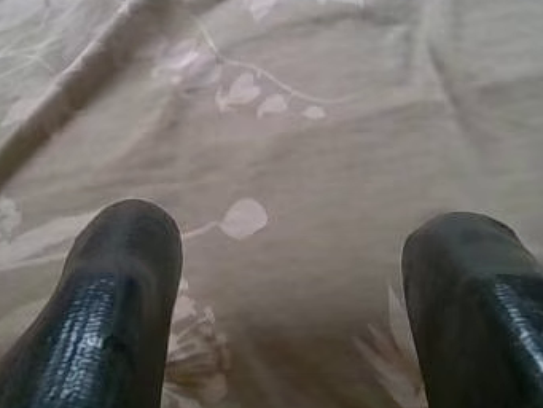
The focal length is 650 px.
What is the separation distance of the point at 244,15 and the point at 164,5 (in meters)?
0.05

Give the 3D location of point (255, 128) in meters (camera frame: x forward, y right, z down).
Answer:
(0.333, -0.009, -0.039)

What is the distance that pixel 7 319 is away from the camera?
30.4 cm

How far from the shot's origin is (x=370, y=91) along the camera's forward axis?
1.096 feet

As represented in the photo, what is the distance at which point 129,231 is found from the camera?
88mm

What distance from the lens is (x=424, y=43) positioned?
343 millimetres

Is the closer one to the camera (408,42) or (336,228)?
(336,228)

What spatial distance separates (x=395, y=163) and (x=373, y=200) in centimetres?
2.3

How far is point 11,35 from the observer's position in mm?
386

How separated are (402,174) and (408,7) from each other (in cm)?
10.6

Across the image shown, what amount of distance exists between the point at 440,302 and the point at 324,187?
0.23 m

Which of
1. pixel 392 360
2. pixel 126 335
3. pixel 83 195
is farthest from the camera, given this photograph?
pixel 83 195

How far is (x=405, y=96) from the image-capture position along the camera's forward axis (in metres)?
0.33

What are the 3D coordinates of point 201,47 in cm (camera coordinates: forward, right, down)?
(36.2, -4.0, -8.9)

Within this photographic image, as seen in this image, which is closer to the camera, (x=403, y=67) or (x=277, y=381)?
(x=277, y=381)

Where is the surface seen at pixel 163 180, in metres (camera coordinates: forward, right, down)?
(0.327, -0.056, -0.012)

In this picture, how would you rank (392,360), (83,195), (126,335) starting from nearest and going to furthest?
(126,335), (392,360), (83,195)

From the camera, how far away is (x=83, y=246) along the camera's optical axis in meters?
0.09

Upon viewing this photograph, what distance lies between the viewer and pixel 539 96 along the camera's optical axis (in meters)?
0.32

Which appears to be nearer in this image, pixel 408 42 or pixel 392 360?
pixel 392 360

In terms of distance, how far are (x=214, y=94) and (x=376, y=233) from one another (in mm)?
118

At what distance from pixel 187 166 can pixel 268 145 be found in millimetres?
43

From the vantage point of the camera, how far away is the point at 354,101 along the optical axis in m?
0.33
